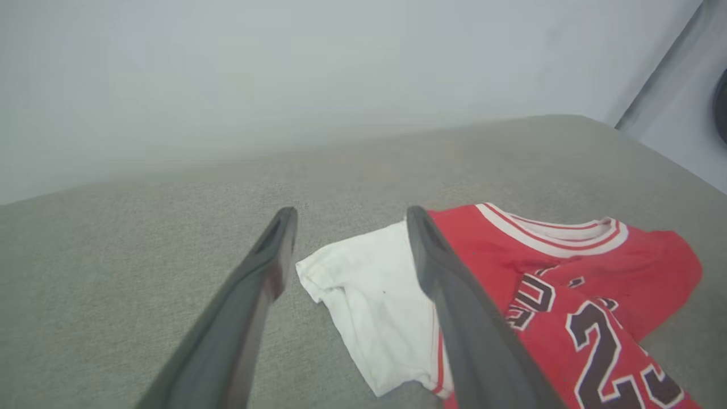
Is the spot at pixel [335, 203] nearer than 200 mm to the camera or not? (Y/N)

N.

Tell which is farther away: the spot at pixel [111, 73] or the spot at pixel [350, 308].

It would be the spot at pixel [111, 73].

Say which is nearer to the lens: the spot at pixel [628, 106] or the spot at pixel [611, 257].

The spot at pixel [611, 257] is the nearer one.

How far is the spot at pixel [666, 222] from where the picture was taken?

Around 334 mm.

